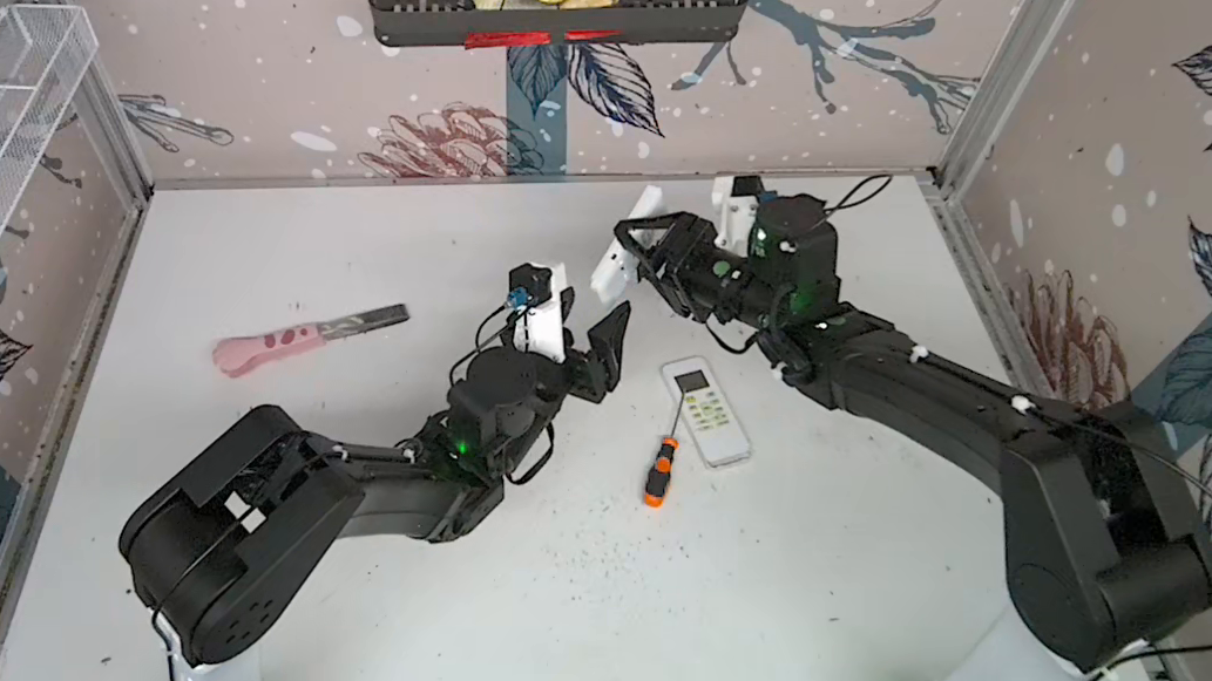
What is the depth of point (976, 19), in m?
1.079
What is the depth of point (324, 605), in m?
0.856
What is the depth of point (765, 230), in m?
0.709
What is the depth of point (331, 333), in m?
1.049
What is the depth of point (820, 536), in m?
0.904
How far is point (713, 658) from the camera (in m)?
0.823
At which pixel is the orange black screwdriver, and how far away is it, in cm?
(656, 485), 91.5 cm
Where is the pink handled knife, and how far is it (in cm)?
(251, 351), 102.3 cm
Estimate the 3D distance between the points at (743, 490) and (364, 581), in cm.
41.6
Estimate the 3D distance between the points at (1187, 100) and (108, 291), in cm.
127.4
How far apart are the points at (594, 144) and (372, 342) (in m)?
0.438
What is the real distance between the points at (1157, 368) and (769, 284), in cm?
48.3
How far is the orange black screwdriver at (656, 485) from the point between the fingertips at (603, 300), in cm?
22.0
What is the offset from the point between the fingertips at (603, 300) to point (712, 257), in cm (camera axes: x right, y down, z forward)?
9.6, -4.4, -5.7
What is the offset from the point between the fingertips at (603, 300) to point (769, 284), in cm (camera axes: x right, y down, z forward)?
12.7, -2.1, -12.6
